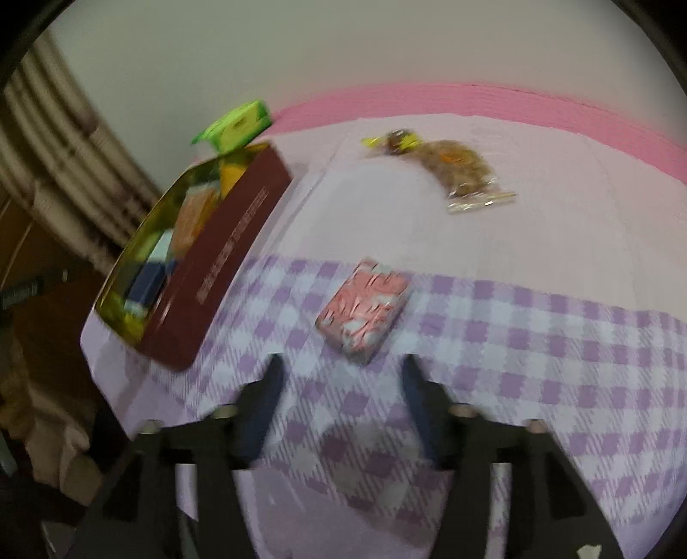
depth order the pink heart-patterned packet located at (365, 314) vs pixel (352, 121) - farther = pixel (352, 121)
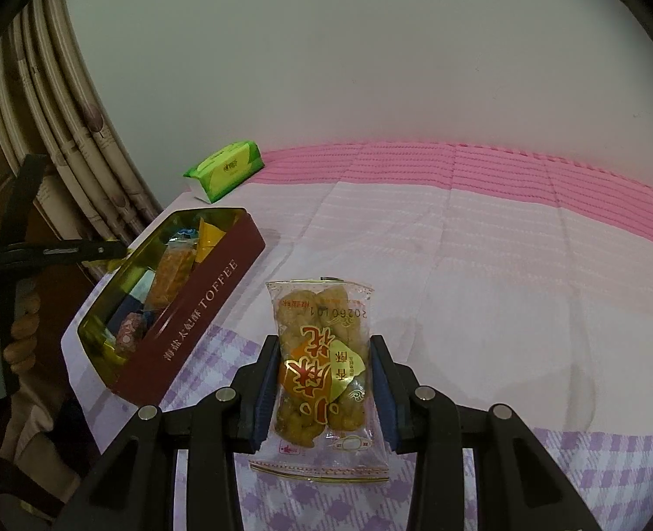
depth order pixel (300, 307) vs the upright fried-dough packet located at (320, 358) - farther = pixel (300, 307)
